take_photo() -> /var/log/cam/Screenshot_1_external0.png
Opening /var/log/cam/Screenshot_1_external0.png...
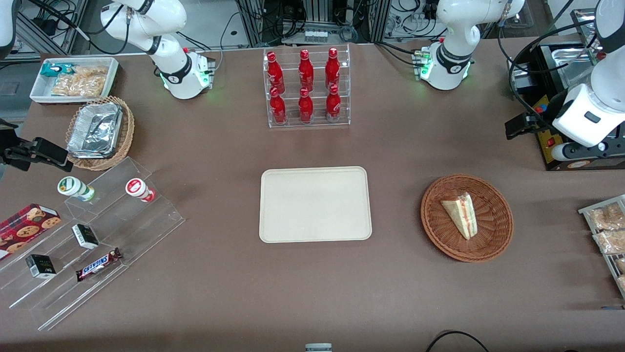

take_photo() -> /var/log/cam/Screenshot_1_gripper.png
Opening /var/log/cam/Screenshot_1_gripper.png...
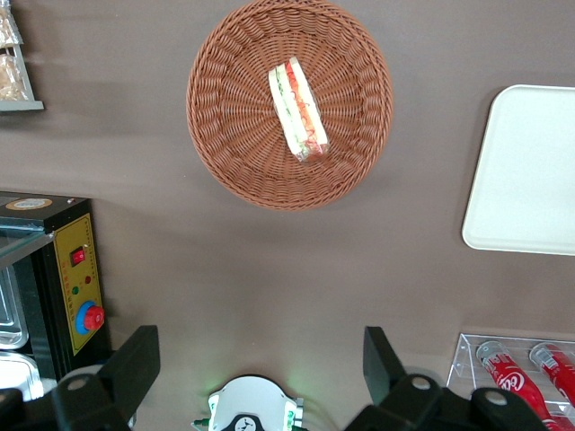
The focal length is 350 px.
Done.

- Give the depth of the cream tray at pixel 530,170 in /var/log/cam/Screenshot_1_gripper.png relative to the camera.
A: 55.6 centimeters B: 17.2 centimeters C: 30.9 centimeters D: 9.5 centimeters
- A
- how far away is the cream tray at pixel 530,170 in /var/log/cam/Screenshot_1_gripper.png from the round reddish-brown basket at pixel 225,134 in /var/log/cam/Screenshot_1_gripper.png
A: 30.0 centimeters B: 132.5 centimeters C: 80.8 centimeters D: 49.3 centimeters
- D
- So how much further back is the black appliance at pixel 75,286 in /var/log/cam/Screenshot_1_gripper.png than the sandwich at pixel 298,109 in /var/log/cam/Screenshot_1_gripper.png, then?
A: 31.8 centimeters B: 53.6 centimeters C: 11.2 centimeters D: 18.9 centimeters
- C
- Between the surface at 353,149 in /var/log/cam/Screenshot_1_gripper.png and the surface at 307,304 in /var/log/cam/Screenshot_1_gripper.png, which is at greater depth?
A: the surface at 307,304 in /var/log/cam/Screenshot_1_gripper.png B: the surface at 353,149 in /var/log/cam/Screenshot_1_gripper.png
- A
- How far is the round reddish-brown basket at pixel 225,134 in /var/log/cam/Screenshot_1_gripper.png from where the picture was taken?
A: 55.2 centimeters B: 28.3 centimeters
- A
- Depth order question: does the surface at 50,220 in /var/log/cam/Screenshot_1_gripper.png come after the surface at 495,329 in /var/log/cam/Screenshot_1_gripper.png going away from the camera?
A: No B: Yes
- A
